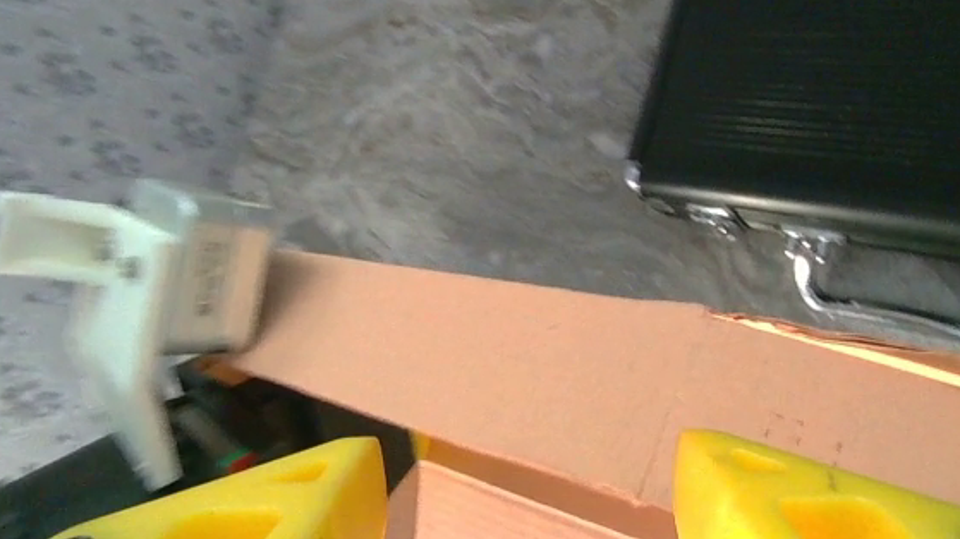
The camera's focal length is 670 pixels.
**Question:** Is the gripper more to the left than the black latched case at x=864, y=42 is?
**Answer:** Yes.

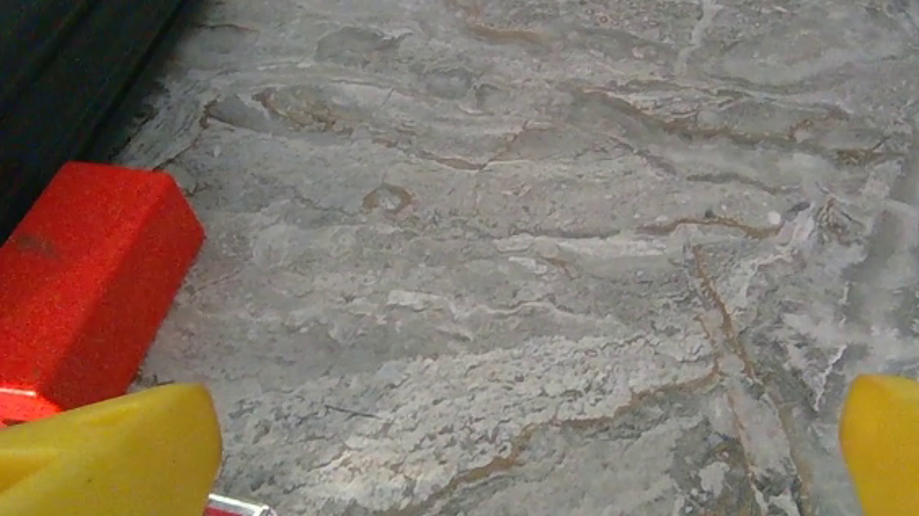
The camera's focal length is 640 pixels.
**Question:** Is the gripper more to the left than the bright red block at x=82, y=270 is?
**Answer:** No.

